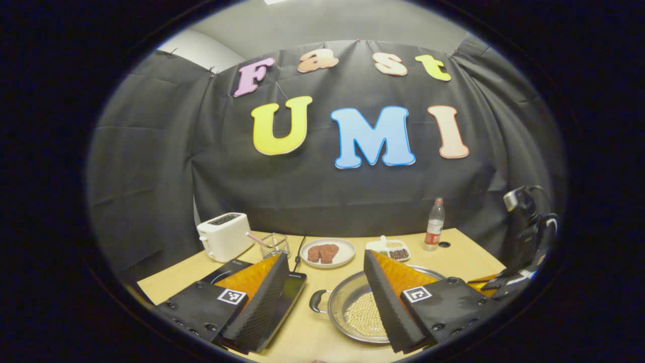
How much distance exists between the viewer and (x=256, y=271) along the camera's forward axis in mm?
104

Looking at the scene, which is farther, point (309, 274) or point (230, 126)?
point (230, 126)

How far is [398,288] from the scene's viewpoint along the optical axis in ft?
0.242

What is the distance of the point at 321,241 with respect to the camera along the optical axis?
2.186 ft

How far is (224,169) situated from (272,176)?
34.8 centimetres

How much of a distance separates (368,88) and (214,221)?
3.299 ft

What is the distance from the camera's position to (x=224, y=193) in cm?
86.7

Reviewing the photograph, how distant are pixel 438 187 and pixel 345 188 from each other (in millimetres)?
455

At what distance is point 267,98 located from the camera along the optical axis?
782 mm

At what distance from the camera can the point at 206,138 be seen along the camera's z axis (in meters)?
0.859

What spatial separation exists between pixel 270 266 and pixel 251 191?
0.796 metres

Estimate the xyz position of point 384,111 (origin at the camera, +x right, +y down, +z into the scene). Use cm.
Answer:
(29.6, -39.1, 66.9)

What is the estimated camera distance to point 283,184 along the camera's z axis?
0.790 meters

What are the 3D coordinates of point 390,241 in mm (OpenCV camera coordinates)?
(288, 284, 605)

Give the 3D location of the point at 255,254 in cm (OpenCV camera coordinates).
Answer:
(-29.0, 35.2, 59.2)

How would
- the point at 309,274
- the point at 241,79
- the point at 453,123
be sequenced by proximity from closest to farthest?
the point at 309,274
the point at 453,123
the point at 241,79

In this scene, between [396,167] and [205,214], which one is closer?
[396,167]

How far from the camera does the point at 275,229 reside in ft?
2.704

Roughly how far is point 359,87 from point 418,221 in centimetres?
81.3

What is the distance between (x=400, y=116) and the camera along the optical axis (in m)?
0.653

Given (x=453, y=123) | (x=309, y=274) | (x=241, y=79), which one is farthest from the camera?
(x=241, y=79)

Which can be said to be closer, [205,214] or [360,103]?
[360,103]

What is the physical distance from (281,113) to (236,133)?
313 mm
